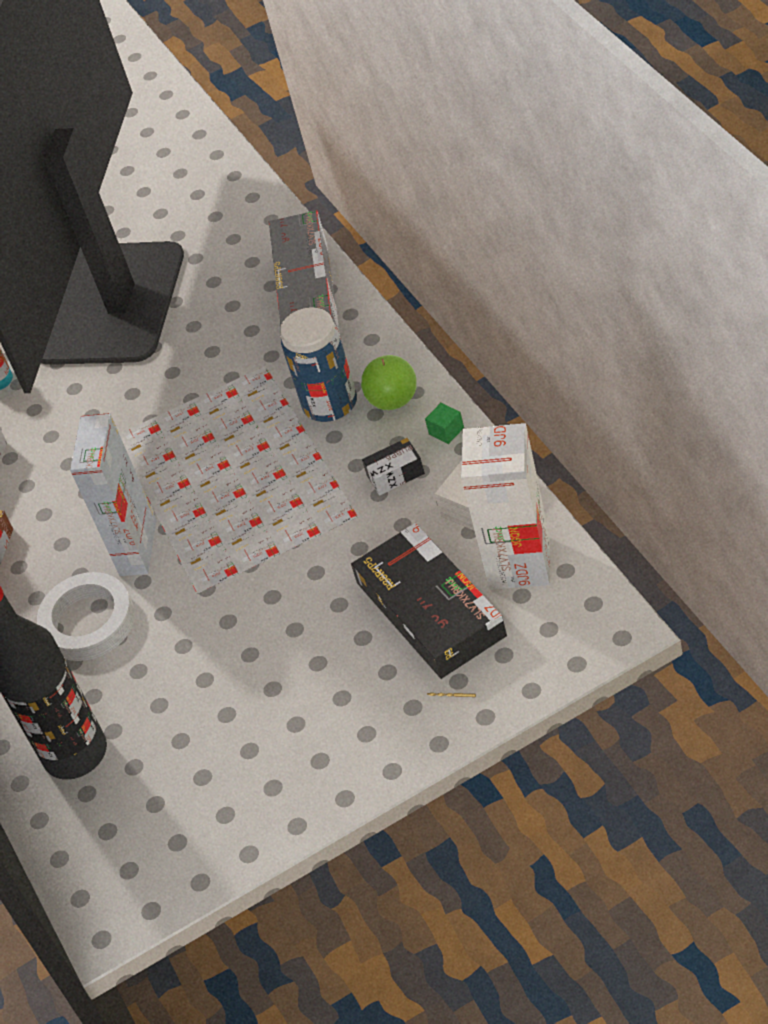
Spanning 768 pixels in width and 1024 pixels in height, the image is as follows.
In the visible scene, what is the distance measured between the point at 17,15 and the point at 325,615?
80.8 centimetres

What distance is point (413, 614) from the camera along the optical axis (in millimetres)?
2315

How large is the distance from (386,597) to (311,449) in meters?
0.294

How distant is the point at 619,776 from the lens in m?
3.035

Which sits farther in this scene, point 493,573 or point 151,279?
point 151,279

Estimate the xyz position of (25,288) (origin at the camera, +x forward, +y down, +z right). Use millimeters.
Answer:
(2517, -268, -430)

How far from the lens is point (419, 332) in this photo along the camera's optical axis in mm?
3696

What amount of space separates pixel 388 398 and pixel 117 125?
59.7cm

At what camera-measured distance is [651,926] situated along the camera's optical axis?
287.2cm

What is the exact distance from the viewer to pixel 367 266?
12.572 ft

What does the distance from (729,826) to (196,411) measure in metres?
0.969

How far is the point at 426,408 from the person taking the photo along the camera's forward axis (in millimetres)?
2565

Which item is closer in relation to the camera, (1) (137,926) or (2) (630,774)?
(1) (137,926)

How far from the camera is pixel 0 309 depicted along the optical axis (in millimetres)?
2447

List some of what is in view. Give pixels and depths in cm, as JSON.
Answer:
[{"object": "box", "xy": [506, 506], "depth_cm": 225.2}, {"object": "monitor", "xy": [61, 200], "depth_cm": 262.2}]

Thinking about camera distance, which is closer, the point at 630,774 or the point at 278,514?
the point at 278,514

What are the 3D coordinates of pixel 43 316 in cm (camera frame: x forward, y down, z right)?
(256.9, -24.0, -41.7)

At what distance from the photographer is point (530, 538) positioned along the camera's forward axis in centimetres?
229.2
